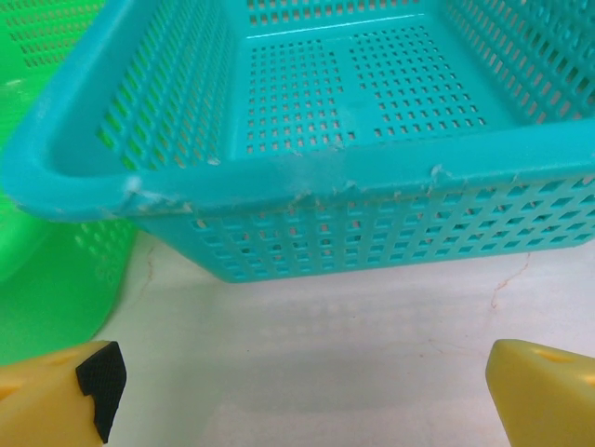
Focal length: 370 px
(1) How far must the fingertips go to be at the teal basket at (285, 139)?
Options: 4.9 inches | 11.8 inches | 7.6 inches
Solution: 7.6 inches
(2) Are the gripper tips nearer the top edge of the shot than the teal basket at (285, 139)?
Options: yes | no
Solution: no
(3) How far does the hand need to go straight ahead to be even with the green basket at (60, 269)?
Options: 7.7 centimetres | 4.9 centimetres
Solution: 4.9 centimetres
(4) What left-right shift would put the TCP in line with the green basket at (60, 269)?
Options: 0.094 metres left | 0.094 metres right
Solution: 0.094 metres left
